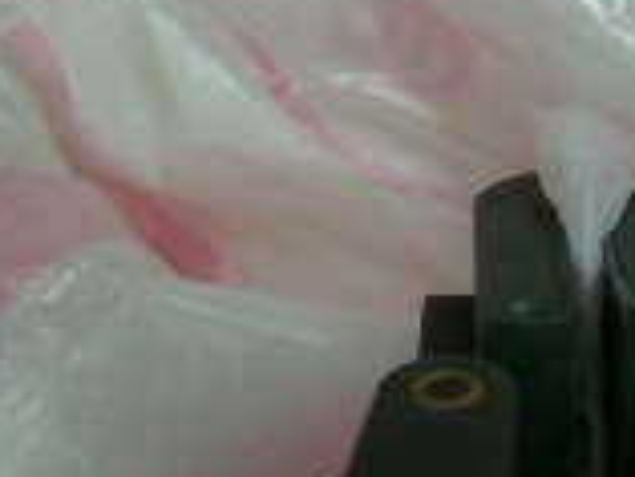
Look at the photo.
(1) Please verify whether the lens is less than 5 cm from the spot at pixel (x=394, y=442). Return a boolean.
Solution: False
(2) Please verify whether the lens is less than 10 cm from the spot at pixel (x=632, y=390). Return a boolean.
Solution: True
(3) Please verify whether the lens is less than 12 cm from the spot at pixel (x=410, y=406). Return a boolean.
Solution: True
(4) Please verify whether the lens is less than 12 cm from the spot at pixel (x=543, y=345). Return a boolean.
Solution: True
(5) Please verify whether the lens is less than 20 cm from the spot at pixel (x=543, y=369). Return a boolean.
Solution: True
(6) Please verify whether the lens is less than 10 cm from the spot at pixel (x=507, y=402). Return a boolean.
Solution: True
